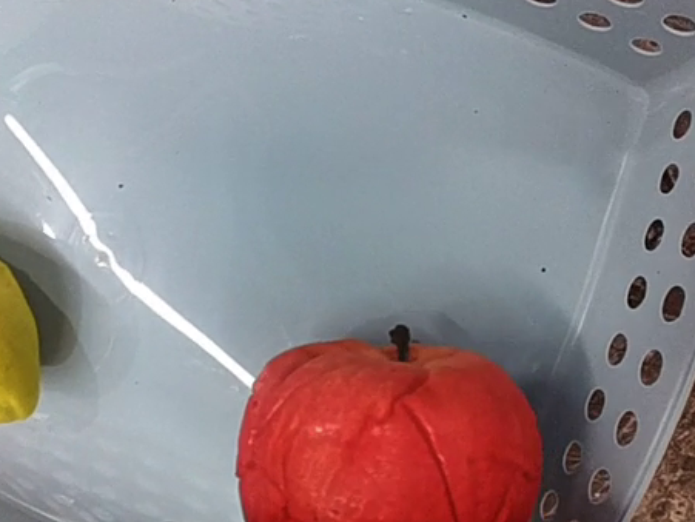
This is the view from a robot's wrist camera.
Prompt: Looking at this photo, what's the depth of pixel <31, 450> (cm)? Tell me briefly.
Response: About 14.2 cm.

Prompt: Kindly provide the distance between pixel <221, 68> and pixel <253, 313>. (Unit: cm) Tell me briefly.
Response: Around 6.5 cm, point to point.

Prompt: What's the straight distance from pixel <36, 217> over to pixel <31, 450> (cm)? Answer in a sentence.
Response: My estimate is 7.4 cm.

